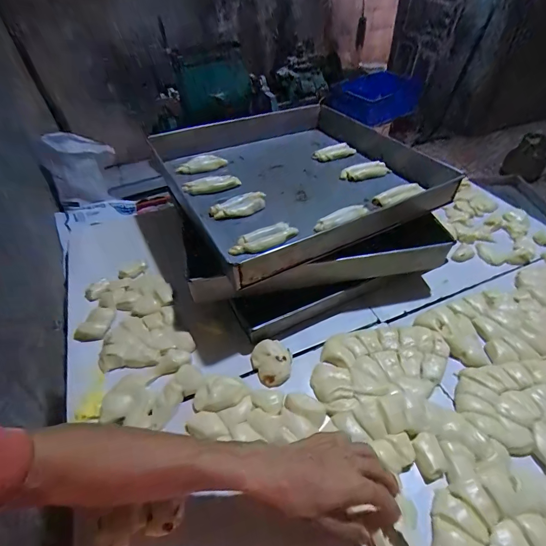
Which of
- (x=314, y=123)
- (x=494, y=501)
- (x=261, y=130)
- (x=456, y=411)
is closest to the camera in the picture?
(x=494, y=501)

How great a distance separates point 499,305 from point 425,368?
20.7 centimetres

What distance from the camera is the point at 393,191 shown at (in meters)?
0.615

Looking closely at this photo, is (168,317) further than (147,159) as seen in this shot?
No

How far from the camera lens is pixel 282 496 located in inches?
12.18

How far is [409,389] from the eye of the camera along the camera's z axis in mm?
459

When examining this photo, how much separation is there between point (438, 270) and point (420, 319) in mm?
146

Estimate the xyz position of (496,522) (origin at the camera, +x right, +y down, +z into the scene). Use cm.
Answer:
(24.2, 27.0, 35.4)

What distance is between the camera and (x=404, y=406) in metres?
0.444

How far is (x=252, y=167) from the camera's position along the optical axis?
0.781 metres

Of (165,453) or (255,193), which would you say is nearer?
(165,453)

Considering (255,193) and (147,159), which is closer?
(255,193)

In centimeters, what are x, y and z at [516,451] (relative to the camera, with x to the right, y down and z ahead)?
(30.1, 22.1, 40.5)

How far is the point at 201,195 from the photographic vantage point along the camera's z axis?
2.122 feet

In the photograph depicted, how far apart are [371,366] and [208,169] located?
506 millimetres

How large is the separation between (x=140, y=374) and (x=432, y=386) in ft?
1.396

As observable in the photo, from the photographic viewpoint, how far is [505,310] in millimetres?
558

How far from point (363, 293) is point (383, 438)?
240 millimetres

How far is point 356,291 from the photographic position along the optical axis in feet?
1.879

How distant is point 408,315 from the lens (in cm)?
56.9

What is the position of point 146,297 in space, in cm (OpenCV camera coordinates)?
(-22.7, 4.4, 58.4)

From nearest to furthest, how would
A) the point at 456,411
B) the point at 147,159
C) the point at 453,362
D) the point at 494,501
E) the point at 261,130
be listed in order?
the point at 494,501 → the point at 456,411 → the point at 453,362 → the point at 261,130 → the point at 147,159

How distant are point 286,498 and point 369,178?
0.598 m
